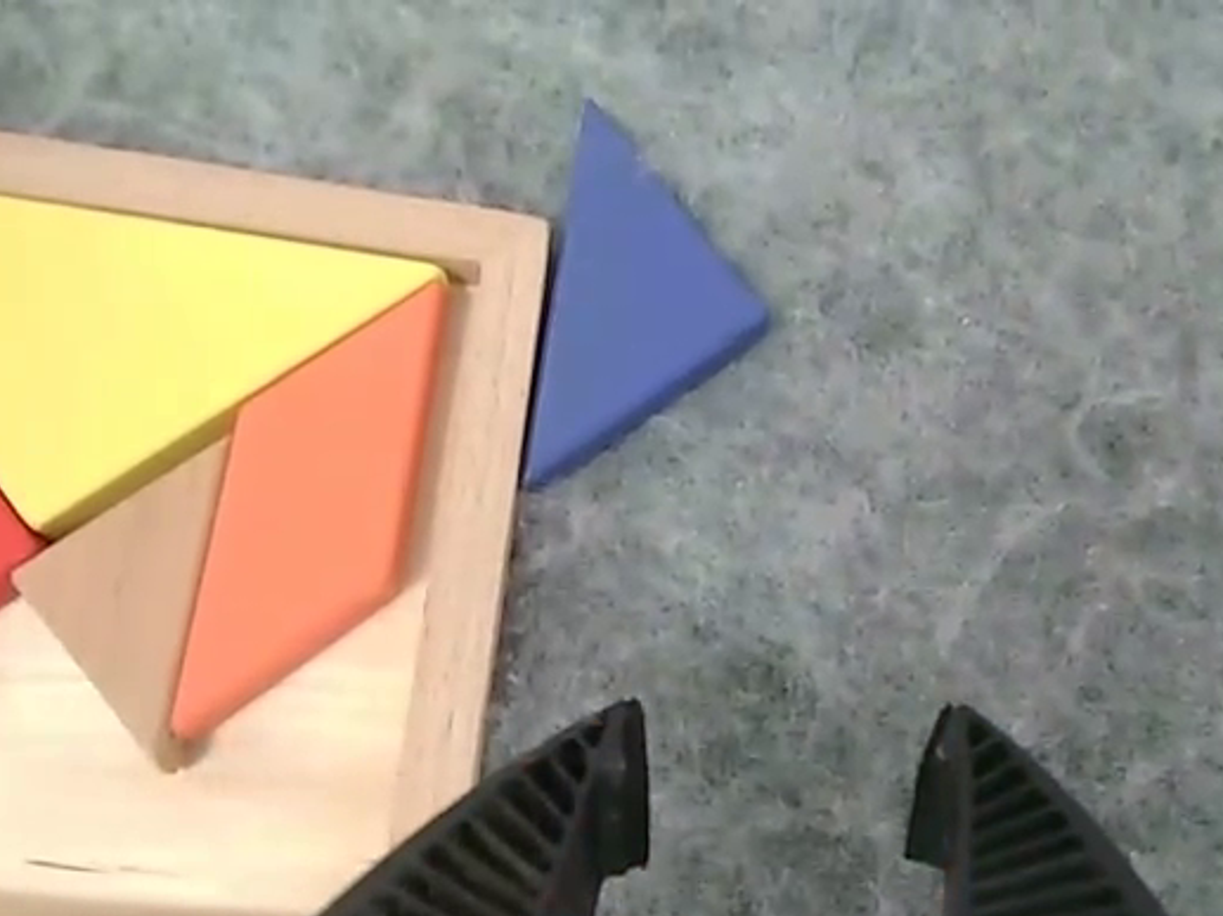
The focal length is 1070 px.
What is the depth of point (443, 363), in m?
0.165
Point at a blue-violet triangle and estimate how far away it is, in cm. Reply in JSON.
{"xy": [623, 297], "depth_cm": 17.0}
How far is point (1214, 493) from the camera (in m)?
0.182
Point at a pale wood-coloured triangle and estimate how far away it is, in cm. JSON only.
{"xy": [128, 604], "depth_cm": 14.9}
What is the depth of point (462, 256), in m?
0.168
